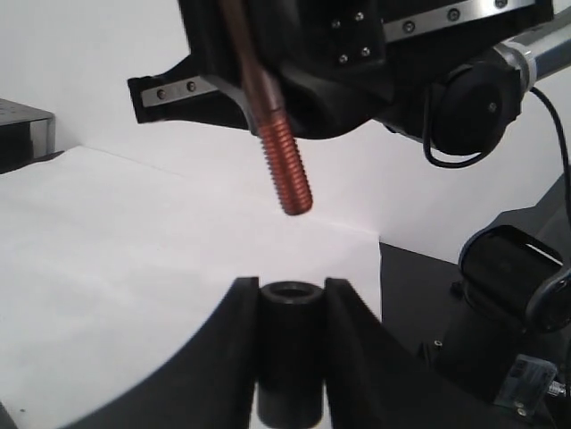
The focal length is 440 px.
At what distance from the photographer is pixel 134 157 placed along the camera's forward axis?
2.525 ft

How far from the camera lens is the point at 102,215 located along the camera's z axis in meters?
0.585

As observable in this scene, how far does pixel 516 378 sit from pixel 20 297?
0.490 m

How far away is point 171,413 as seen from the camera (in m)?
0.061

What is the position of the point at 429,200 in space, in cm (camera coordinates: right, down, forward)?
(23.4, 0.9, 72.0)

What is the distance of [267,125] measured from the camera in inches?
5.41

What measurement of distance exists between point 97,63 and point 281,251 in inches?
16.97

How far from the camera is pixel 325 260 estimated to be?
2.060ft

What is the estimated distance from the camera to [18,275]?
1.461 ft

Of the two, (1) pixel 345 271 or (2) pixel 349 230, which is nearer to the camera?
(1) pixel 345 271

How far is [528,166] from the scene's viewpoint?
0.681 m

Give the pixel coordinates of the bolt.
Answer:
[285,171]

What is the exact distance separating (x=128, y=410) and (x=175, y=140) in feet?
2.347

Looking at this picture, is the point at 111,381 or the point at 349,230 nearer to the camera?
the point at 111,381

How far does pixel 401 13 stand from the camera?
16.0 centimetres

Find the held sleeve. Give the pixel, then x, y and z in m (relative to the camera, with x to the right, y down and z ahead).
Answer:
(290, 358), at (0.001, 0.037, 0.101)

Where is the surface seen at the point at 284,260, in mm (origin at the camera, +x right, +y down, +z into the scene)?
(-3, 89, 600)

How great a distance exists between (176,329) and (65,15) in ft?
1.799

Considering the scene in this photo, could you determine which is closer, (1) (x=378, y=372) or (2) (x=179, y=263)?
(1) (x=378, y=372)
